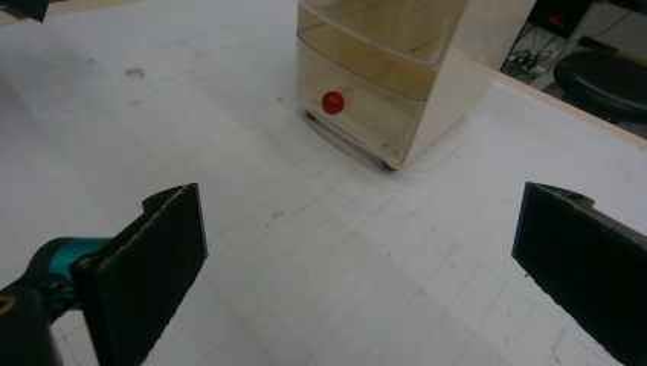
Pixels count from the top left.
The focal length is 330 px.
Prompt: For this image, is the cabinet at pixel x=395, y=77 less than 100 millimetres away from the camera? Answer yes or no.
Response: No.

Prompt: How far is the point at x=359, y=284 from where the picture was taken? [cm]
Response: 21.2 centimetres.

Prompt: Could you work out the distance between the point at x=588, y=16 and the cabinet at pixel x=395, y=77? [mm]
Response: 1894 millimetres.

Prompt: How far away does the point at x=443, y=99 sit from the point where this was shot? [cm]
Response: 23.7 centimetres.

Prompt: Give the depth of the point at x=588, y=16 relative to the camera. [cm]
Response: 152.5 centimetres.

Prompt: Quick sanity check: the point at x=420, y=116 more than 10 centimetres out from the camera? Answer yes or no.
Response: Yes.

